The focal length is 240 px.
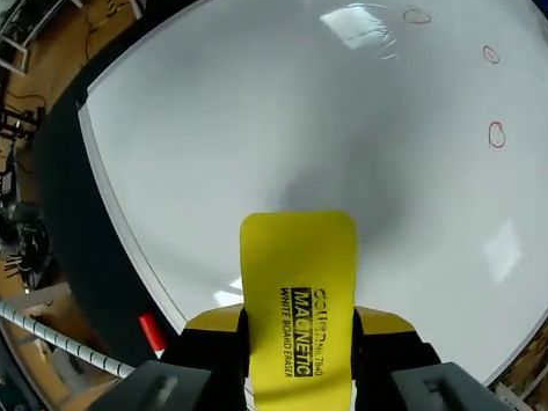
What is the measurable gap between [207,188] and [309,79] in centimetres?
12.3

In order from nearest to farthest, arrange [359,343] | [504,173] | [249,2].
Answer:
[359,343]
[504,173]
[249,2]

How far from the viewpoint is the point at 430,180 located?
0.562ft

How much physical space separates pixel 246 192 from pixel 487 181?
221mm

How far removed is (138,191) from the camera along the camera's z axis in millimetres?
197

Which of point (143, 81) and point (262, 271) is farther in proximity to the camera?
point (143, 81)

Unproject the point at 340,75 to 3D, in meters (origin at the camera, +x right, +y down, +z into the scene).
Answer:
(0.054, -0.111, 0.182)

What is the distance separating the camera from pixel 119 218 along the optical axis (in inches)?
7.82

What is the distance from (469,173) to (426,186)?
52mm

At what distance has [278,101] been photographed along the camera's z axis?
0.186m

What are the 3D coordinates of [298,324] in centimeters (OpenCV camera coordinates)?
(0.9, 4.6, 8.7)

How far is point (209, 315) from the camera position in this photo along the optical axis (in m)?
0.089

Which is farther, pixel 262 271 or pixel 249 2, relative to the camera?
pixel 249 2

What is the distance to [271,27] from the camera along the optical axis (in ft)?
0.623

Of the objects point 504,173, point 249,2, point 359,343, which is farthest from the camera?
point 249,2

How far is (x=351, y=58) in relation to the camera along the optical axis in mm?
181

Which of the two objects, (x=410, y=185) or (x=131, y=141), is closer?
(x=410, y=185)

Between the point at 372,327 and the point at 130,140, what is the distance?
0.784ft

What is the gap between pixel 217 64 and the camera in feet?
0.635

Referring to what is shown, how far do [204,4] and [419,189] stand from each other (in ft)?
0.977

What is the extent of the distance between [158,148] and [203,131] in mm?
46

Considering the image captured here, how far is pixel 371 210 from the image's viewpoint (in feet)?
0.578

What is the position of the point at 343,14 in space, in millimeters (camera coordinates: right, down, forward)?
(64, -193, 183)
